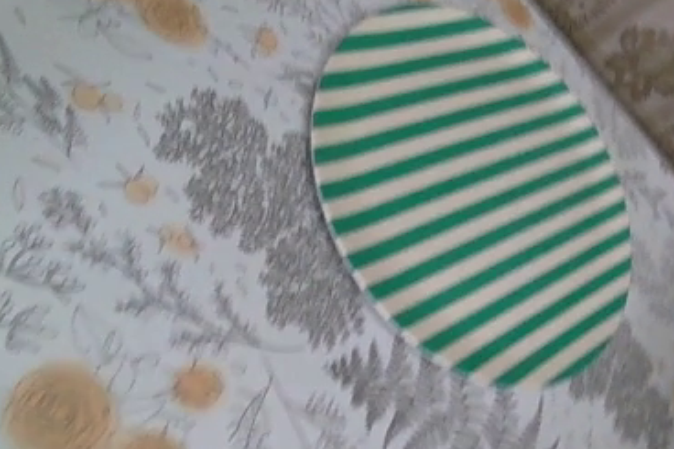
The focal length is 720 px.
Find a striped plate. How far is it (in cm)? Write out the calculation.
Pixel: (473, 193)
Endpoints: (358, 26), (584, 367)
Span in pixels = √((584 − 358)² + (367 − 26)²) = 409 px
True span ≈ 25.2 cm
Depth = focal length × true span / span in pixels = 720 × 25.2 / 409 = 44.4 cm
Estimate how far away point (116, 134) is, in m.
0.32
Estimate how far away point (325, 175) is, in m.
0.38
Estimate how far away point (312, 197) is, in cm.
37.7
